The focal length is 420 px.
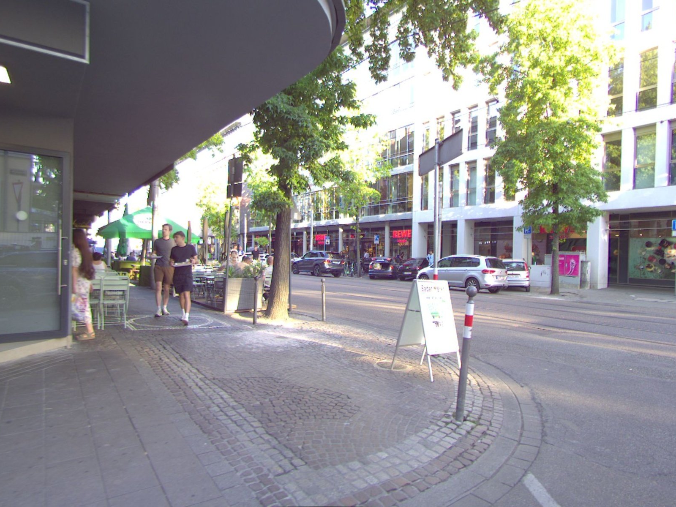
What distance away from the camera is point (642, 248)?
22852 millimetres

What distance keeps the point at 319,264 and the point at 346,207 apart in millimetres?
5114

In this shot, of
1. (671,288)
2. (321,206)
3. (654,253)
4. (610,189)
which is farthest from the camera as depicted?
(321,206)

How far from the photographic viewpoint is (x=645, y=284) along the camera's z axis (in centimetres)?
2121

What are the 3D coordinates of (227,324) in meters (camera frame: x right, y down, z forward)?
(-2.08, 1.29, 7.76)

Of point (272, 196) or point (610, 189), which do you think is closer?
point (272, 196)

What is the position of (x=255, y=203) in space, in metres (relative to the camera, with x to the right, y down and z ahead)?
(-1.81, -1.04, 9.05)

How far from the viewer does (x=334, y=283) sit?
1871 centimetres

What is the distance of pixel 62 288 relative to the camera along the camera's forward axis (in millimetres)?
5328

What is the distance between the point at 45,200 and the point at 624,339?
966cm

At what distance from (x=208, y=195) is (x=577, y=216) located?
4509 cm

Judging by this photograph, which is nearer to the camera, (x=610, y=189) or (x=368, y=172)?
(x=610, y=189)

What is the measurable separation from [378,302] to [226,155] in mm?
5895

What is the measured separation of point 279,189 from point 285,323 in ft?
9.27

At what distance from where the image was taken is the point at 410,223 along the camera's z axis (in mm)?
31259

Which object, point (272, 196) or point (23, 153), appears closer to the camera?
point (23, 153)

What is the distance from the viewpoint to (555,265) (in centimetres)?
1956

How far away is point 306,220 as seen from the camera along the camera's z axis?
43338 millimetres

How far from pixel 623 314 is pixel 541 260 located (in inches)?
484

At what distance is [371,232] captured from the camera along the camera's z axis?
113 feet

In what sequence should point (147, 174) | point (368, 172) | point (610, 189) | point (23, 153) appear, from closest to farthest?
point (23, 153), point (147, 174), point (610, 189), point (368, 172)

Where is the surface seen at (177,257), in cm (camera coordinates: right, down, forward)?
(-316, 7, 807)

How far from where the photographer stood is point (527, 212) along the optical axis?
20.2m
